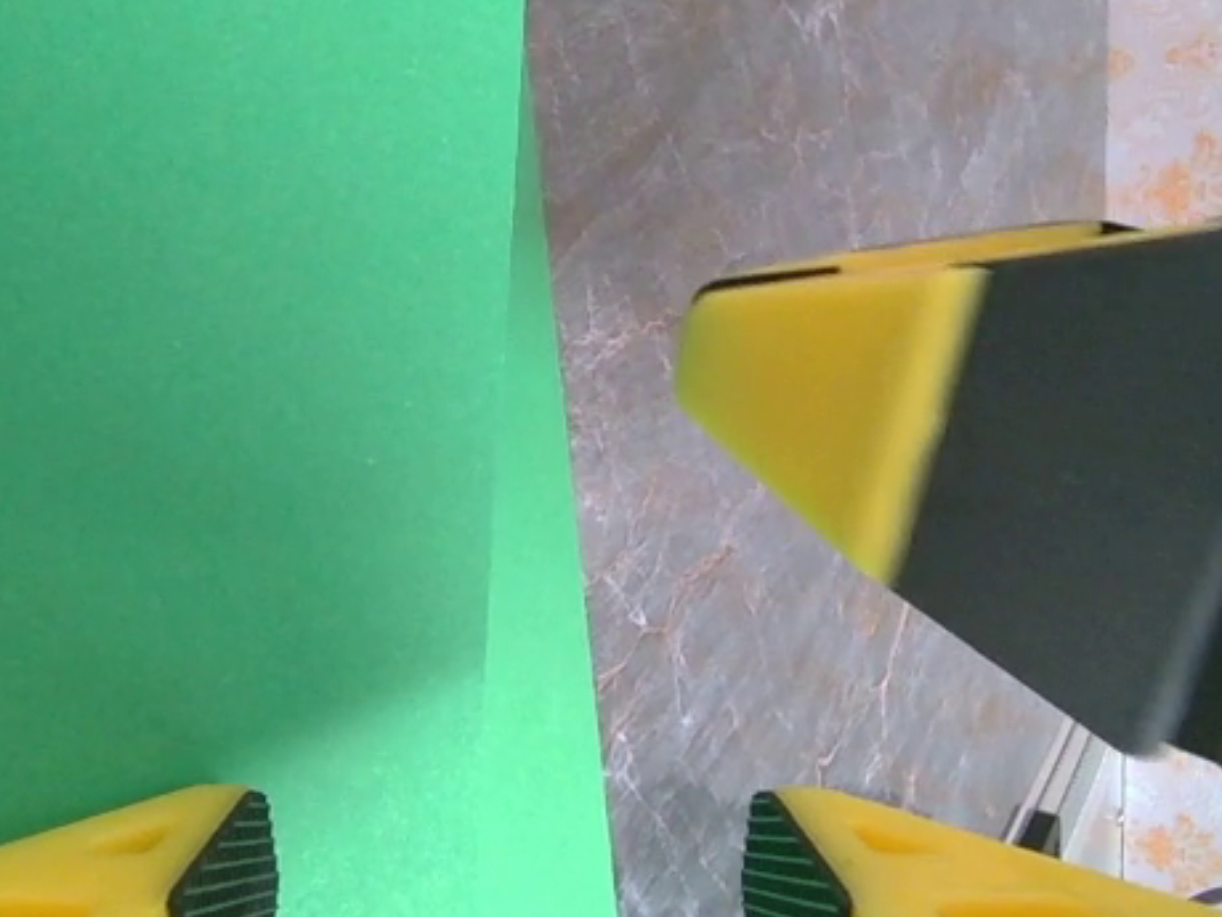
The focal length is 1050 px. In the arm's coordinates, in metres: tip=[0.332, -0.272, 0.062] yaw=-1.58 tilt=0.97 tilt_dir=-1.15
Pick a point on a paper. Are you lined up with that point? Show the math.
Paper: at (166, 338)
Where the gripper would land if lowered vertically: (344, 777)
Gap right in the picture: about -0.018 m
Gap up in the picture: about 0.045 m
Picture right, in the arm's axes = (cos(yaw), sin(yaw)) = (cos(-1.58), sin(-1.58)) = (-0.009, -1.000)
Picture up, in the arm's axes = (-sin(yaw), cos(yaw)) = (1.000, -0.009)
Move = gap right * picture right + gap up * picture up = -0.018 * (-0.009, -1.000) + 0.045 * (1.000, -0.009) = (0.045, 0.018) m
Goal = tip + move = (0.332, -0.272) + (0.045, 0.018) = (0.377, -0.254) m
Length of the move = sqrt(0.045^2 + 0.018^2) = 0.048 m
Lined up (within 0.02 m)? 0.048 >= 0.02, so no
